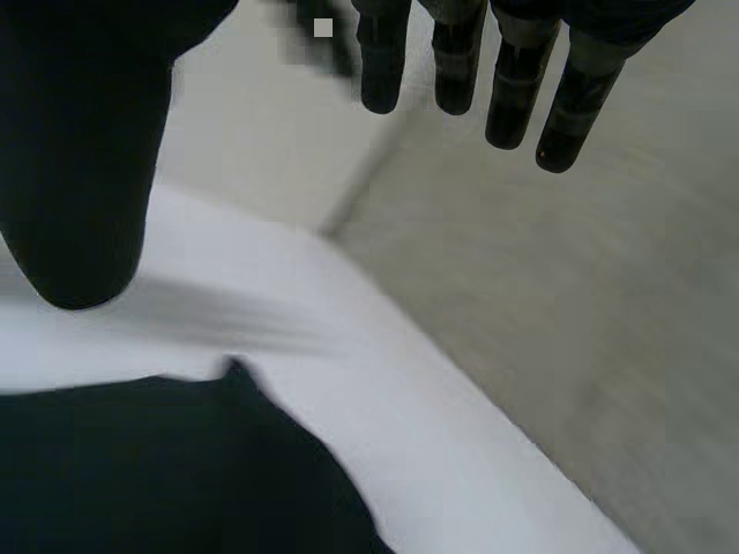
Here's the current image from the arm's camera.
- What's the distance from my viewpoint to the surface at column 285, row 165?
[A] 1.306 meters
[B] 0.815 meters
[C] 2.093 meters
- [B]
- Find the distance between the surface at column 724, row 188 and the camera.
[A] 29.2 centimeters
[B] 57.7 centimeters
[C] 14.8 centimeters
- [B]
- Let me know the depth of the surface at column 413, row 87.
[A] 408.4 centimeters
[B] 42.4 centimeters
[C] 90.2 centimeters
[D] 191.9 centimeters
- [C]
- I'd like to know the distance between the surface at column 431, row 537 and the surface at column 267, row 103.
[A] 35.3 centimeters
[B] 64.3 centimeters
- [B]
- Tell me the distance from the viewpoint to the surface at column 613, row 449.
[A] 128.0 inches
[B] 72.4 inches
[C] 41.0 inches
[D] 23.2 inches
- [D]
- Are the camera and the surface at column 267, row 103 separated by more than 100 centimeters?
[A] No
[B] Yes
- [A]
